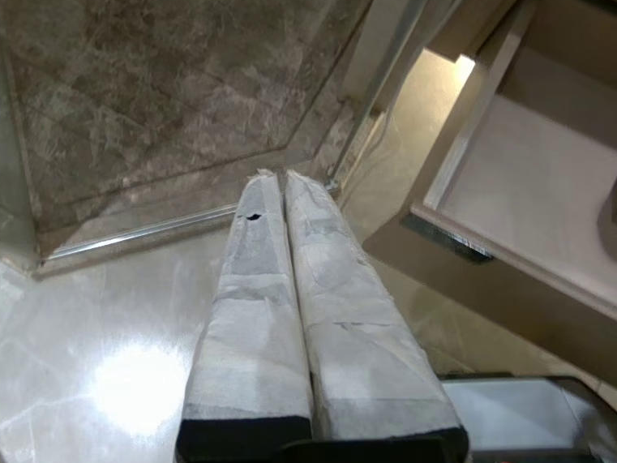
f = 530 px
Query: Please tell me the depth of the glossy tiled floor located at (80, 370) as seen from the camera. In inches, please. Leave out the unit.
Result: 32.2
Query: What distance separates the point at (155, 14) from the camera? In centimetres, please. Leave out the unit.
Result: 94.0
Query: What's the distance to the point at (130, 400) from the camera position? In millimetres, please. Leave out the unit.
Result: 821
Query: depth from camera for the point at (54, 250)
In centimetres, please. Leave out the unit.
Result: 82.5
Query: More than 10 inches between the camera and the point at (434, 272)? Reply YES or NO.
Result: YES
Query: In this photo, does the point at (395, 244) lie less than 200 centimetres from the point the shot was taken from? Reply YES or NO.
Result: YES
